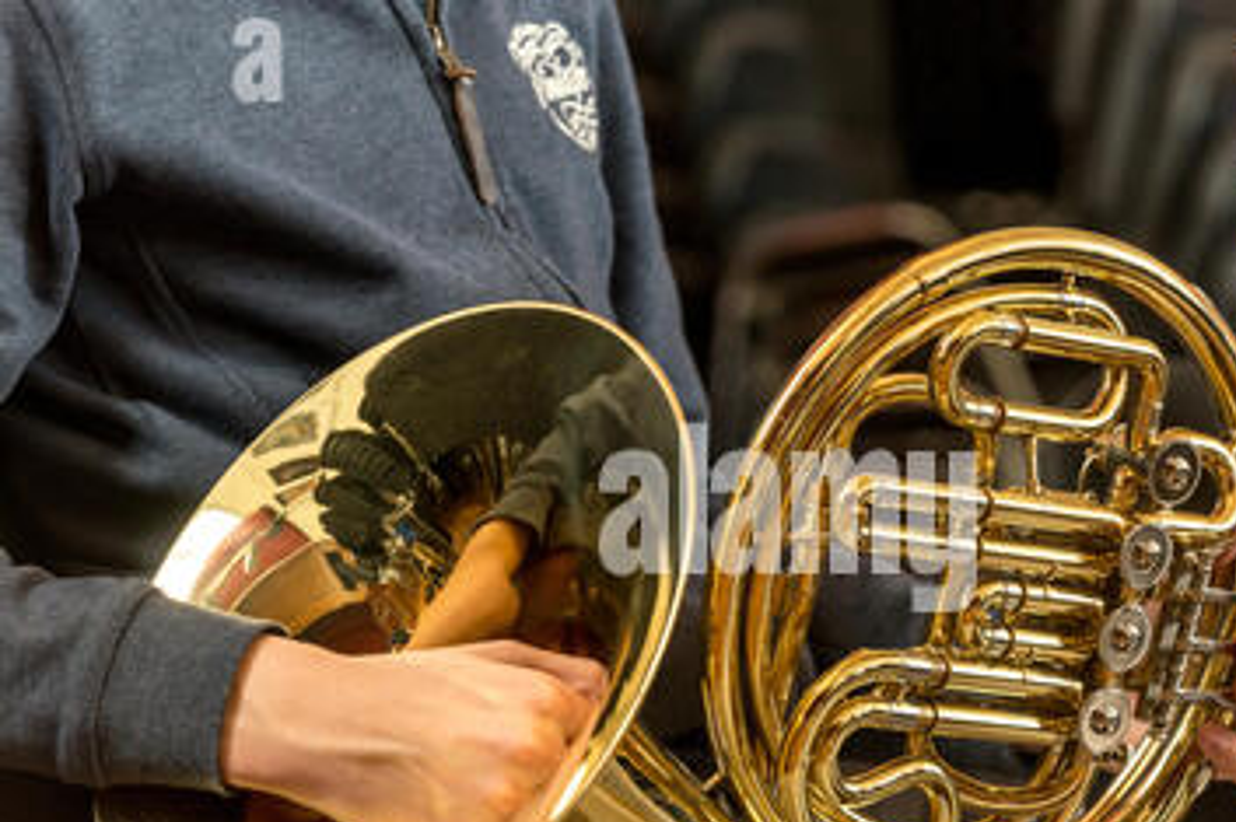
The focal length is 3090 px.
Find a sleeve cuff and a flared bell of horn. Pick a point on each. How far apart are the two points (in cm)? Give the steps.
Sleeve cuff: pixel (169, 694), depth ≈ 124.5 cm
Flared bell of horn: pixel (365, 592), depth ≈ 129.9 cm
Difference in the image plane ≈ 8.2 cm
Depth difference = 129.9 - 124.5 = 5.4 cm
Distance = √(difference in the image plane² + depth difference²) = √(8.2² + 5.4²) = 9.8 cm
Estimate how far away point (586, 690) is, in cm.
125.0
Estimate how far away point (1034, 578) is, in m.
1.43
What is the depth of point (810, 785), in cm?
138.8
